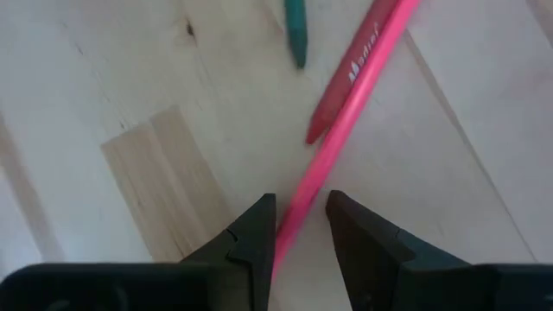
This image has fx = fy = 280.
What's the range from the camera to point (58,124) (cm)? 10.3 cm
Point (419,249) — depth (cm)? 6.4 cm
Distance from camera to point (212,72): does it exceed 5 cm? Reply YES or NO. YES
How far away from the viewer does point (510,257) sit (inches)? 3.7 in
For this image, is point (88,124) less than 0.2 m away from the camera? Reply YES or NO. YES
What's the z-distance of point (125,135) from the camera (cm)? 10.2 cm
